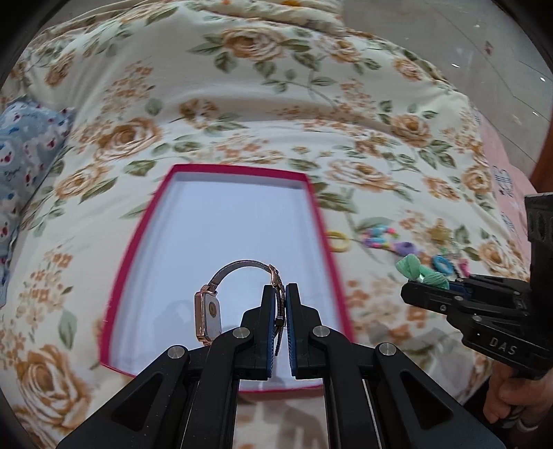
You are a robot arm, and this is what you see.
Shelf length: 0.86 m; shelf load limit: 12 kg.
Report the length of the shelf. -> 0.86 m
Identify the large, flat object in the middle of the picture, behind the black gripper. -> It is a shallow white tray with a dark pink rim.
So how far away from us is the point located at (211,316) in this picture? [millimeters] -> Close to 113 mm.
distance camera the red-rimmed box located at (253,224)
[millimeters] -> The camera is 268 mm from the red-rimmed box located at (253,224).
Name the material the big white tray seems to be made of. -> Probably plastic
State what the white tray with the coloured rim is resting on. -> The tray is resting on a fabric with a floral pattern.
Nearer to camera: the spot at pixel (359,88), or the flowered bed cover located at (242,86)? -> The flowered bed cover located at (242,86) is closer.
